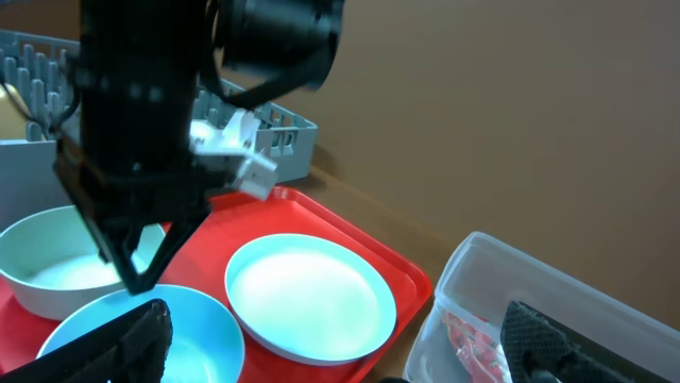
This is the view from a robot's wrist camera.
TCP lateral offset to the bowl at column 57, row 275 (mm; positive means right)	-248
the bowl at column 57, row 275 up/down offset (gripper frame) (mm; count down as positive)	122
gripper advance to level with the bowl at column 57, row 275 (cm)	17.0
